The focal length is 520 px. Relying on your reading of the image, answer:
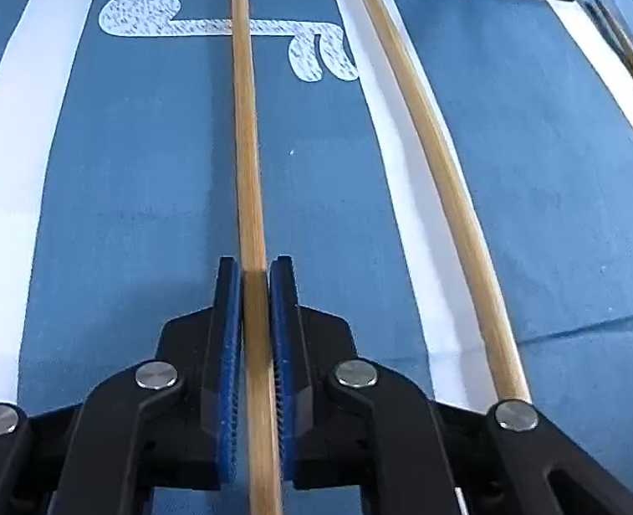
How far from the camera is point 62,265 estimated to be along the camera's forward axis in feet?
0.414

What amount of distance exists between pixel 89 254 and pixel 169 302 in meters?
0.026

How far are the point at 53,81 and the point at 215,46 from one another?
6.1cm

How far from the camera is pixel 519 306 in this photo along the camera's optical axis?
0.150 metres

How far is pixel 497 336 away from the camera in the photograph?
0.141m

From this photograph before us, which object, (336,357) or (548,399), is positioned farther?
(548,399)

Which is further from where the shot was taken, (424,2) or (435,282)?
(424,2)

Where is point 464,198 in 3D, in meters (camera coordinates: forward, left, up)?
(0.163, -0.048, 0.018)

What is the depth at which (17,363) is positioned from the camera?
112mm

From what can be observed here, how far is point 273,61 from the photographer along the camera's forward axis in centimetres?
17.6

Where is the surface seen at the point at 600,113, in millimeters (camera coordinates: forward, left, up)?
(204, -132, 58)

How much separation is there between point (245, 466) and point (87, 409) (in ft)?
0.178

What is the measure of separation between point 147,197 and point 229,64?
2.46 inches

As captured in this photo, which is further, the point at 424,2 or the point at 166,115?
the point at 424,2

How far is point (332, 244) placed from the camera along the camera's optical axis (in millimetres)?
147

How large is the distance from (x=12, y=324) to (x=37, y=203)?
3.7 cm

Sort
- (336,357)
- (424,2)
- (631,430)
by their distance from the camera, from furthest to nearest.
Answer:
(424,2) > (631,430) > (336,357)

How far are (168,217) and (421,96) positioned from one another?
0.330 feet

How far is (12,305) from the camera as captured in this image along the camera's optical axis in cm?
11.7

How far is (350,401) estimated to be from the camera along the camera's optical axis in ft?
0.260

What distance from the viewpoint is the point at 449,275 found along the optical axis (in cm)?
15.0

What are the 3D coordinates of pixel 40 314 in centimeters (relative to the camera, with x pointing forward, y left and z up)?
(11.9, 6.9, -1.7)

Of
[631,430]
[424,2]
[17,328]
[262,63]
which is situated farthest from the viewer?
[424,2]
